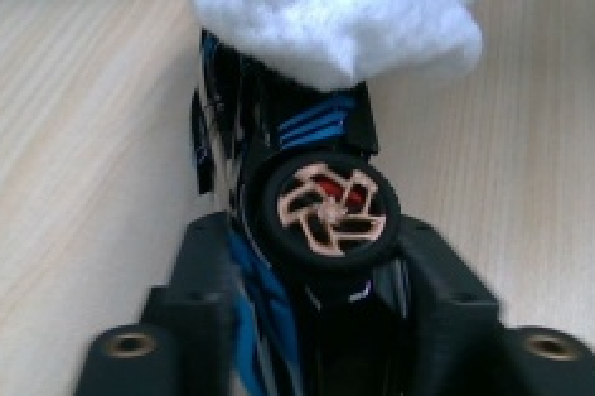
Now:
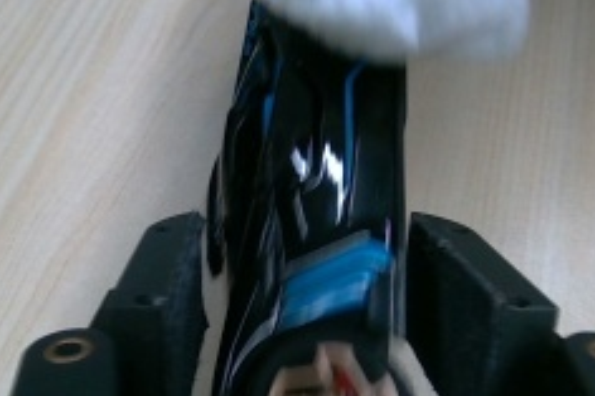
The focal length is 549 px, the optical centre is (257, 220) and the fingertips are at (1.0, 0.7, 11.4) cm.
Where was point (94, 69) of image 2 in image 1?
[56, 118]
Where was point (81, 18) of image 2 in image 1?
[48, 70]
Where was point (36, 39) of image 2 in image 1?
[1, 88]
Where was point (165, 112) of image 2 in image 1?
[123, 162]
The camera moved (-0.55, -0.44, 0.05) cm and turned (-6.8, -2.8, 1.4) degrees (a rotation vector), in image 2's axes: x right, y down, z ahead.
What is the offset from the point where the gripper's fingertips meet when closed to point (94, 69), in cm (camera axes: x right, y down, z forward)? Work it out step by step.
Same point in image 1: (56, 118)
Lens distortion: small
Corrected for the turn = (56, 118) rotated by (6.8, 2.8, -1.4) degrees = (77, 56)
Disparity in x = 77 - 94 = -17 px
Pixels from centre = 77 - 257 = -180 px
Depth = (focal length * move right - pixels from centre * move ahead) / disparity = (549 * (-0.55) - (-180) * 0.05) / (-17) = (-301.95 - (-9)) / (-17) = -292.95 / (-17) = 17.2 cm
Right of the camera = (x - centre x) * depth / focal length = (94 - 257) * 17.2 / 549 = -5.1 cm
Down from the camera = (y - centre y) * depth / focal length = (69 - 220) * 17.2 / 549 = -4.7 cm
Offset = (right, down, depth) - fingertips = (-5.1, -4.7, 17.2) - (1.0, 0.7, 11.4) = (-6.1, -5.4, 5.8) cm
Between the fingers? no
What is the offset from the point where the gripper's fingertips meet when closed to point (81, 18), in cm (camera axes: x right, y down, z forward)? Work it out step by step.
Same point in image 1: (48, 70)
Lens distortion: small
Corrected for the turn = (48, 70) rotated by (6.8, 2.8, -1.4) degrees = (66, 6)
Disparity in x = 66 - 81 = -15 px
Pixels from centre = 66 - 257 = -191 px
Depth = (focal length * move right - pixels from centre * move ahead) / disparity = (549 * (-0.55) - (-191) * 0.05) / (-15) = (-301.95 - (-9.55)) / (-15) = -292.4 / (-15) = 19.5 cm
Right of the camera = (x - centre x) * depth / focal length = (81 - 257) * 19.5 / 549 = -6.3 cm
Down from the camera = (y - centre y) * depth / focal length = (18 - 220) * 19.5 / 549 = -7.2 cm
Offset = (right, down, depth) - fingertips = (-6.3, -7.2, 19.5) - (1.0, 0.7, 11.4) = (-7.3, -7.9, 8.1) cm
Between the fingers? no
